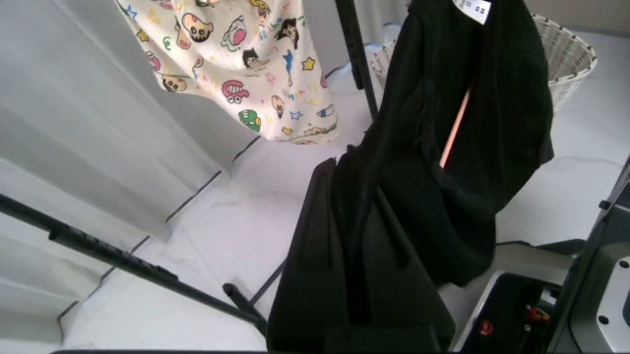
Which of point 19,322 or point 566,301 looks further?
point 19,322

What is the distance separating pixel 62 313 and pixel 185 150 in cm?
84.1

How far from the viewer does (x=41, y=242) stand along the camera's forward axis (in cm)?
114.0

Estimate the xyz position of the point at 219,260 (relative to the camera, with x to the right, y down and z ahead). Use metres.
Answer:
(-0.372, 0.324, 1.271)

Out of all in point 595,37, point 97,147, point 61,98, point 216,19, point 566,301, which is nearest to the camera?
point 566,301

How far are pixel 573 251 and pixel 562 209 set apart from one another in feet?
1.135

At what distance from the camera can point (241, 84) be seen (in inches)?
24.79

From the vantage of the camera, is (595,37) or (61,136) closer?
(61,136)

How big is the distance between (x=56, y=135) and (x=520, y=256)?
4.508ft

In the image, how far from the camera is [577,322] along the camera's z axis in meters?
0.300

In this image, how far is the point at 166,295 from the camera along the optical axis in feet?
4.071

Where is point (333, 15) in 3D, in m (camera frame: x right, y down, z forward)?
(0.100, -0.783, 1.513)

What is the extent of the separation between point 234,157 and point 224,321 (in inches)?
29.10

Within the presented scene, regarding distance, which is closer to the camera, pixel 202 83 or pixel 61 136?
pixel 202 83

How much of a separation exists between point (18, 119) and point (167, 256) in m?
0.702

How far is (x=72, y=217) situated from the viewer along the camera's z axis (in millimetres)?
1163

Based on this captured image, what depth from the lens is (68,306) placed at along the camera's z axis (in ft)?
4.300

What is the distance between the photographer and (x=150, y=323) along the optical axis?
47.15 inches

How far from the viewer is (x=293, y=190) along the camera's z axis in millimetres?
1358

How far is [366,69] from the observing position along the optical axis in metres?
0.847

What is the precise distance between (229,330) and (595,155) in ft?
4.503

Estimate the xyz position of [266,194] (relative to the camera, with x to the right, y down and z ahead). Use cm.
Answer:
(-19.9, 6.6, 138.6)

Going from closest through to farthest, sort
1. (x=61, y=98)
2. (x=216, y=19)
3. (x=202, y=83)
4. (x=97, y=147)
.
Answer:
1. (x=216, y=19)
2. (x=202, y=83)
3. (x=61, y=98)
4. (x=97, y=147)
